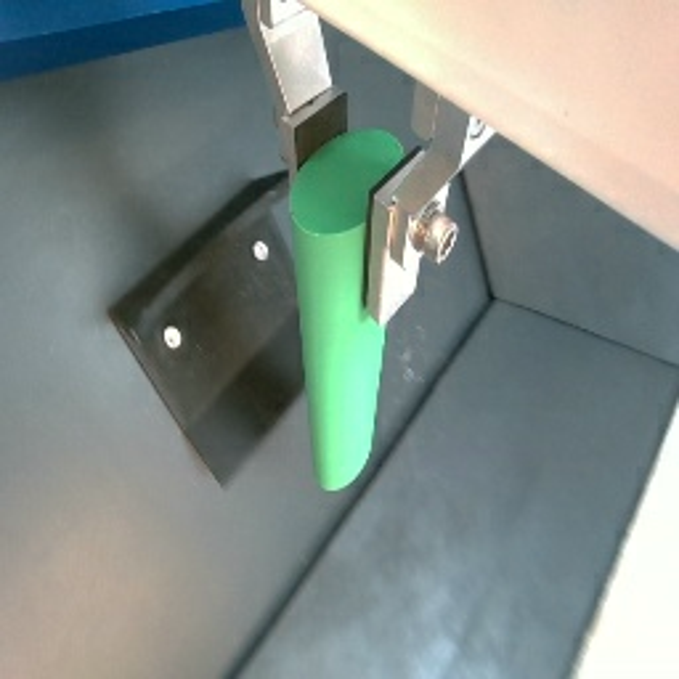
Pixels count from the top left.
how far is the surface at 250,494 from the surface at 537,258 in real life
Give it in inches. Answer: 13.7
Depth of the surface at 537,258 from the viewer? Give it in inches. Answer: 17.6
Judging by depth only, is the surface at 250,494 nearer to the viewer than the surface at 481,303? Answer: yes
